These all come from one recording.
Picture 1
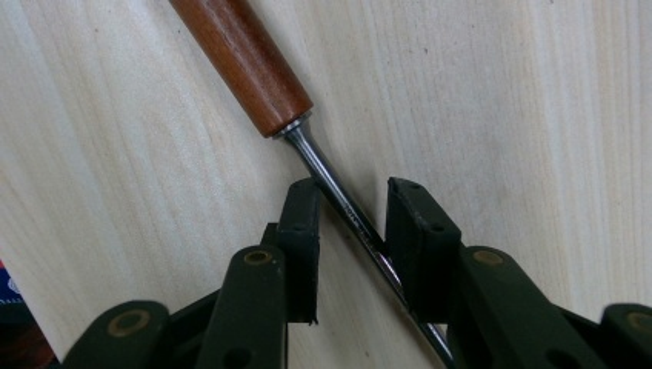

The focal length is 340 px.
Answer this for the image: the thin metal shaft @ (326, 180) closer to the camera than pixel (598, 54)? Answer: Yes.
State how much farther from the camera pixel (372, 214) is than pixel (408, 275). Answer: 4.0 cm.
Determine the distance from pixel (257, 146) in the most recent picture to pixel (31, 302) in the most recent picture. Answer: 9.8 cm.
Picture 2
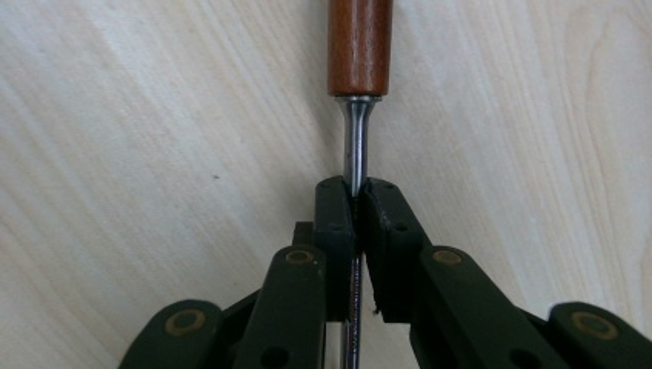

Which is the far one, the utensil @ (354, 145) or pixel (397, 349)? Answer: Pixel (397, 349).
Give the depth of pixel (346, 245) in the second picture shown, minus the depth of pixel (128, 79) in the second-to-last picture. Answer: -3.0 cm.
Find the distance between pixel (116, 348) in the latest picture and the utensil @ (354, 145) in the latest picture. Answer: 11.2 cm.
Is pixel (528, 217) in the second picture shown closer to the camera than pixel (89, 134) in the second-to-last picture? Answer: No.
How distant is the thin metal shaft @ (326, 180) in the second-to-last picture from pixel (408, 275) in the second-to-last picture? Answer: 3.2 cm.
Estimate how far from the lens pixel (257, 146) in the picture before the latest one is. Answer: 11.1 cm.
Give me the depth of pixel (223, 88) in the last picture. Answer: 10.3 cm.
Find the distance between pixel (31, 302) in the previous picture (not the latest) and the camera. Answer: 11.8 cm.
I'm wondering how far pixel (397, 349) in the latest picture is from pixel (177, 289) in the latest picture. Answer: 9.0 cm.
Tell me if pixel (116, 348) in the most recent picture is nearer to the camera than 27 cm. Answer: Yes.
